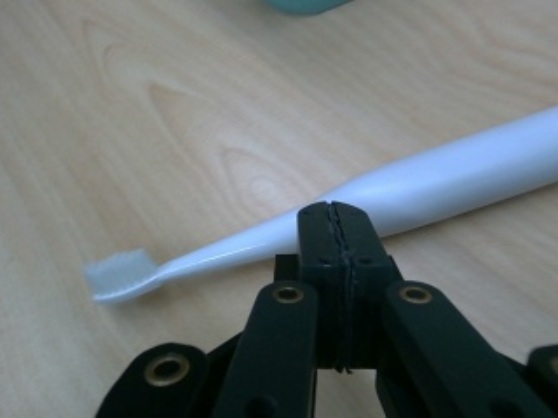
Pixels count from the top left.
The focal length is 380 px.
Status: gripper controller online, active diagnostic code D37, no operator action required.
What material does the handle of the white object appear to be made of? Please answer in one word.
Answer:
Plastic
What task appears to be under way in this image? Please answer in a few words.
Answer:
Possibly picking up a toothbrush
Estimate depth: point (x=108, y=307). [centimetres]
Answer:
14.4
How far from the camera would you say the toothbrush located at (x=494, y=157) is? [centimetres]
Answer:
12.1
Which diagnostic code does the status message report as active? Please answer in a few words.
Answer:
Diagnostic code D37
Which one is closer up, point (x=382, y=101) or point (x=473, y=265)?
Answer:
point (x=473, y=265)
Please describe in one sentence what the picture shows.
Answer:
A black gripper with closed jaws is positioned over a white electric-style toothbrush lying on a light wood-grain surface, with part of a teal object visible at the top edge.
